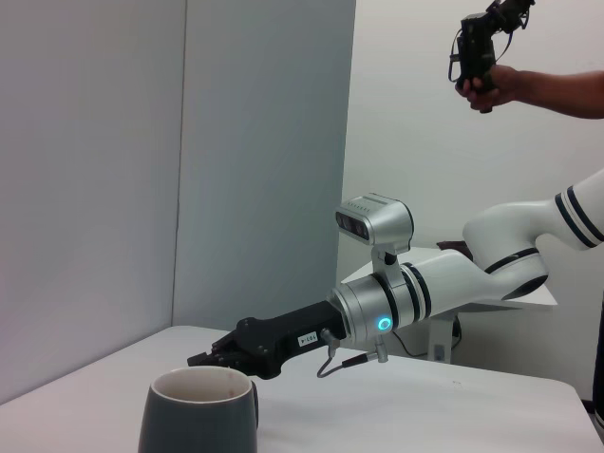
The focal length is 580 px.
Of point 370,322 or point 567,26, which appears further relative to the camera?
point 567,26

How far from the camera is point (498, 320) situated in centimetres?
229.8

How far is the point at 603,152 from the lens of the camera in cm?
219.4

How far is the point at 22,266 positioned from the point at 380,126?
1.950 meters

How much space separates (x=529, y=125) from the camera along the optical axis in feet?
7.443

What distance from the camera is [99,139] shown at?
728 mm

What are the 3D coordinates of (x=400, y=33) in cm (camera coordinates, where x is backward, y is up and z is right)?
(-232.7, 76.9, 39.1)

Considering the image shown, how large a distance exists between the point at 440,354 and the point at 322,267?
2.117ft

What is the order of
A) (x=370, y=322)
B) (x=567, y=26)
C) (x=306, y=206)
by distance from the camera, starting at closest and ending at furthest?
(x=370, y=322) < (x=306, y=206) < (x=567, y=26)

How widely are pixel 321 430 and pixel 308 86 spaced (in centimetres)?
80.5

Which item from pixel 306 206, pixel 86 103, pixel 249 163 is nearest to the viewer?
pixel 86 103

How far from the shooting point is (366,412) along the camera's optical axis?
2.062ft

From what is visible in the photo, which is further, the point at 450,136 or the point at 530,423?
the point at 450,136

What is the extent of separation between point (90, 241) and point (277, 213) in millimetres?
488

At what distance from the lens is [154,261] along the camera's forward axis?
34.38 inches

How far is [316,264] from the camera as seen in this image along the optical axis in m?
1.319

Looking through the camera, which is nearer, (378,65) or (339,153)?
(339,153)

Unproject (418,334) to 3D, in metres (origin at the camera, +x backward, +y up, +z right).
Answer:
(-2.126, -0.397, 0.425)

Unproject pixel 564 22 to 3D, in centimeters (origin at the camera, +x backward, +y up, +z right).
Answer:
(-210.2, 73.2, 93.8)

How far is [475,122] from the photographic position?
2319mm

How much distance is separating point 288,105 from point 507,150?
1421 mm

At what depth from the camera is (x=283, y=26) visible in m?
1.117

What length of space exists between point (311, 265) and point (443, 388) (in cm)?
61.5
